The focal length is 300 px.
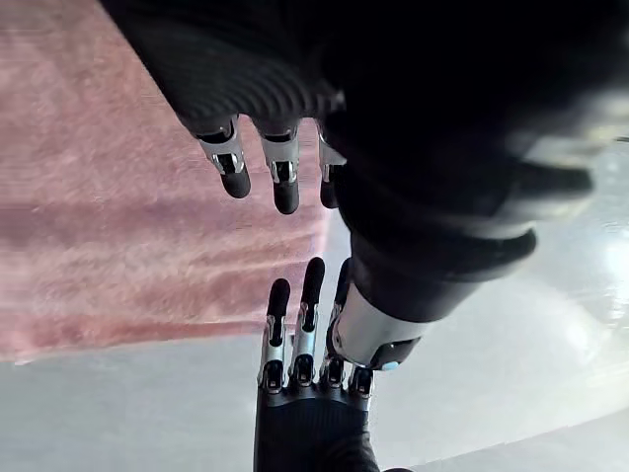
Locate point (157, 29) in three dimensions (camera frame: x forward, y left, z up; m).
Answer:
(0.063, 0.032, 0.042)

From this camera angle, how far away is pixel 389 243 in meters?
0.07

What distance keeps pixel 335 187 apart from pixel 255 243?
205 mm

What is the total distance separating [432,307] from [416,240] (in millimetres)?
31

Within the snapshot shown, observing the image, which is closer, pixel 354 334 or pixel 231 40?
pixel 231 40

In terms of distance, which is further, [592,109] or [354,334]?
[354,334]

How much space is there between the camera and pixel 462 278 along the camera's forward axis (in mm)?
70

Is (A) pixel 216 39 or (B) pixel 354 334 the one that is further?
(B) pixel 354 334

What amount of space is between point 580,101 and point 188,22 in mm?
73

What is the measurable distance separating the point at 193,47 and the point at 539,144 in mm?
73

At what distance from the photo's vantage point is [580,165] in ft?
0.20

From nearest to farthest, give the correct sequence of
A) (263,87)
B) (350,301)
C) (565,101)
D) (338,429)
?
(565,101) < (263,87) < (350,301) < (338,429)

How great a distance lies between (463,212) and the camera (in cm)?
5.9

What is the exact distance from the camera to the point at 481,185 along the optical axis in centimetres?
5.5

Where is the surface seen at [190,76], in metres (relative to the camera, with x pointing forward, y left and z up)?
(0.074, 0.030, 0.038)

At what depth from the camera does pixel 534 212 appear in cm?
6.3

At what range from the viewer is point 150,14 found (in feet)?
0.20

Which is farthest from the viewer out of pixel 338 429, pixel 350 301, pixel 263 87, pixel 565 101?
pixel 338 429

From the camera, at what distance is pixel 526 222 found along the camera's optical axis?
0.201 ft

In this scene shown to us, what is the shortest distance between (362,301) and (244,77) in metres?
0.07

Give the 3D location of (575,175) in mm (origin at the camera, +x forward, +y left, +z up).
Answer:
(61, -55, 13)

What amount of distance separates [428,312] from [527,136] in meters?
0.06

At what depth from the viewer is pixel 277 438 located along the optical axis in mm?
161
